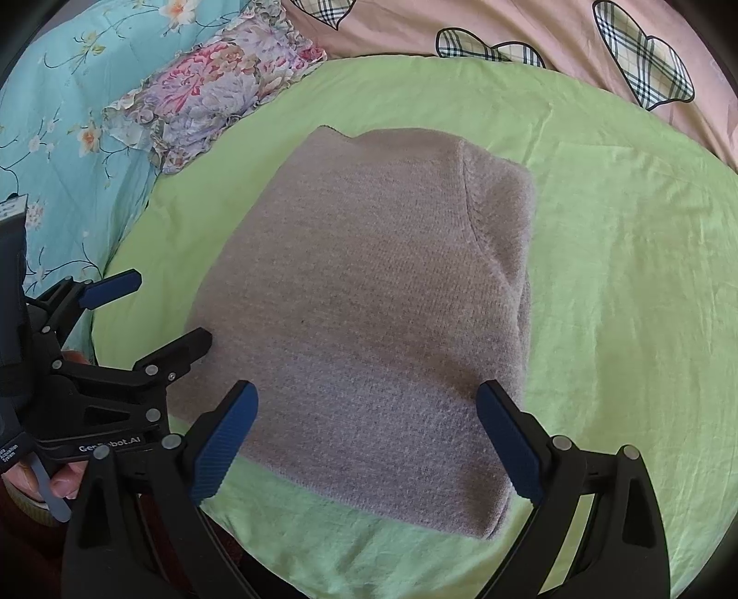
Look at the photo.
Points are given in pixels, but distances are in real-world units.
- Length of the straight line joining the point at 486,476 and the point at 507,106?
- around 408 mm
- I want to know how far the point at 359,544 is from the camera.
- around 131 mm
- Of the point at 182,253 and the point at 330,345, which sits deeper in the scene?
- the point at 182,253
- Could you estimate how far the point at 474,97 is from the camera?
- around 297 mm
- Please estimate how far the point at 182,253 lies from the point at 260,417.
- around 247 mm
